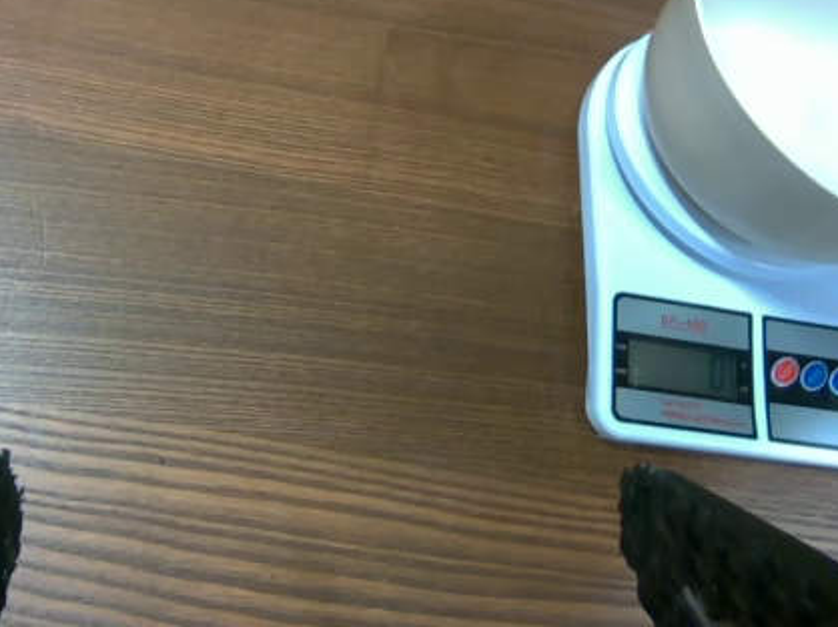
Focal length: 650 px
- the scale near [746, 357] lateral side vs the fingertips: right
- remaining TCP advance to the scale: 7 in
